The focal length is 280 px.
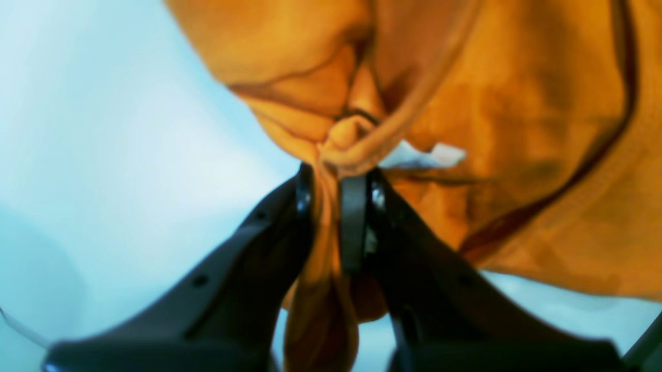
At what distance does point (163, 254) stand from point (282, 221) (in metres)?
0.148

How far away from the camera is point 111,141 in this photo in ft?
0.502

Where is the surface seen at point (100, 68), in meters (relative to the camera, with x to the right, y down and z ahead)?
(-0.116, -0.059, 0.135)

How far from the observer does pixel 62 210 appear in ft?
0.617

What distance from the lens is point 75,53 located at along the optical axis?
134mm

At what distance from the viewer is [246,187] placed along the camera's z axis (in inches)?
6.18

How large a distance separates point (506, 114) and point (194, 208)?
173mm

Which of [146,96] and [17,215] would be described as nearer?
[146,96]

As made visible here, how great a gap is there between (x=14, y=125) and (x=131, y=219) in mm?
85

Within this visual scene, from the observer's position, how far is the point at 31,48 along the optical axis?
0.136 metres

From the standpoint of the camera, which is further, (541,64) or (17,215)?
(17,215)

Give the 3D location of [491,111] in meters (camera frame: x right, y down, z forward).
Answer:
(0.069, -0.034, 0.124)

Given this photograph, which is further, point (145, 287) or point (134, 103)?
point (145, 287)

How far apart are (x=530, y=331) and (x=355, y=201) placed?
5.7 centimetres

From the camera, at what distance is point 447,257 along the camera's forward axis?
69mm

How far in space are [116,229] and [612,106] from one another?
281mm

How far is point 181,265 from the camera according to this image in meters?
0.193

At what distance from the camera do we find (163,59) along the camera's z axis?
5.09 inches

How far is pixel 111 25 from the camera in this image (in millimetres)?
126

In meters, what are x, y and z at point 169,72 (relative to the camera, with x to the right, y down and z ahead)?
(-0.079, -0.055, 0.132)
